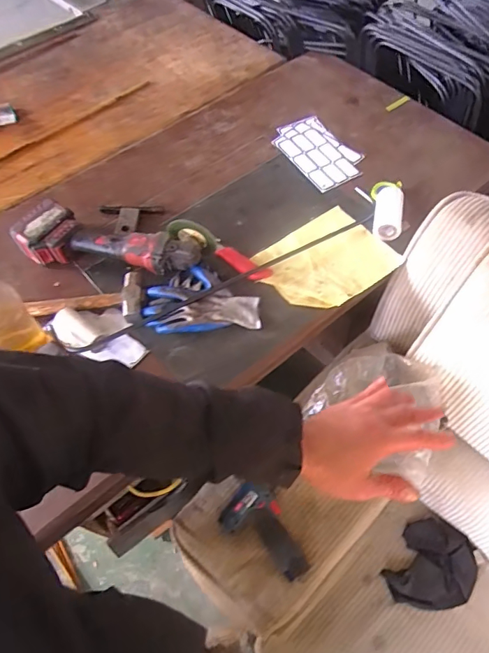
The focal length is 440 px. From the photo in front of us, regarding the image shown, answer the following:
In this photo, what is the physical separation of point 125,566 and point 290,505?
2.461 ft

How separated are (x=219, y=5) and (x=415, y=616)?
1724mm

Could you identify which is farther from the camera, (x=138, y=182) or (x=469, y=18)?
(x=469, y=18)

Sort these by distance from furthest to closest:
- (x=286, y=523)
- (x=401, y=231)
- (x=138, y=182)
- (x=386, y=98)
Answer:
(x=386, y=98), (x=138, y=182), (x=401, y=231), (x=286, y=523)

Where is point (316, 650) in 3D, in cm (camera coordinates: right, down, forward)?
(14.8, 67.0, 87.7)

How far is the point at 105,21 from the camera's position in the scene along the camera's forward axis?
156.8cm

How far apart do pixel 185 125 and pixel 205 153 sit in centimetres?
11.1

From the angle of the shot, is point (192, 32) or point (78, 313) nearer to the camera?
point (78, 313)

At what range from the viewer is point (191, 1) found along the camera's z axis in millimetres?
1590

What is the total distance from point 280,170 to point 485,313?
0.579 meters

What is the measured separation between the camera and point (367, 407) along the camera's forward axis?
509 millimetres

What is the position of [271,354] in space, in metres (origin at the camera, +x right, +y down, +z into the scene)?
(0.051, 0.054, 0.840)

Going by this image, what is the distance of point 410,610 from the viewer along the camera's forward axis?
0.894 metres

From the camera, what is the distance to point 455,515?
941 mm

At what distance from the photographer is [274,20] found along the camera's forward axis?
4.370 ft

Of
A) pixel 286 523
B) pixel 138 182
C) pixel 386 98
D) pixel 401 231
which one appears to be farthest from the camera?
pixel 386 98

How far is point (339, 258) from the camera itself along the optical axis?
3.089 ft

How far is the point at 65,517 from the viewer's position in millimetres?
675

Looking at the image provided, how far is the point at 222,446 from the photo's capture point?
43.5 centimetres

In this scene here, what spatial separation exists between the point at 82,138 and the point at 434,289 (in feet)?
3.065

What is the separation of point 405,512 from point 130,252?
832 mm

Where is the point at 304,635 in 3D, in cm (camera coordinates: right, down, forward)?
(12.7, 65.1, 89.5)

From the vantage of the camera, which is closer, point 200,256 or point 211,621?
point 200,256
